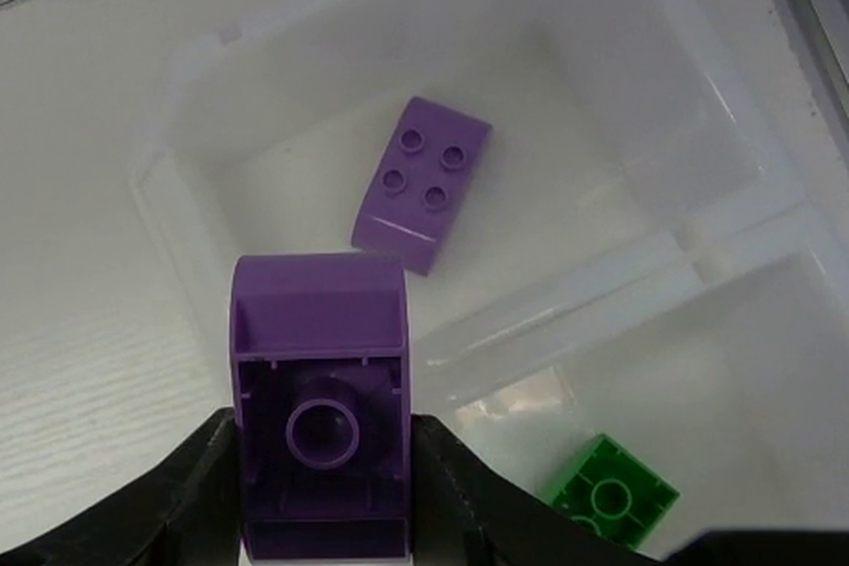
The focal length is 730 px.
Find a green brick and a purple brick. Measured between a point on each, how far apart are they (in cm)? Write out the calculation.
Green brick: pixel (603, 487), depth ≈ 24.3 cm
Purple brick: pixel (415, 195), depth ≈ 26.1 cm
Gap in the image plane ≈ 11.8 cm
Depth gap = 26.1 − 24.3 = 1.8 cm
Straight-line distance = √(gap in the image plane² + depth gap²) = √(11.8² + 1.8²) = 11.9 cm
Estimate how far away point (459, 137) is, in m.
0.267
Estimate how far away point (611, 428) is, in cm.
26.5
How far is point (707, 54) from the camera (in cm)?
20.2
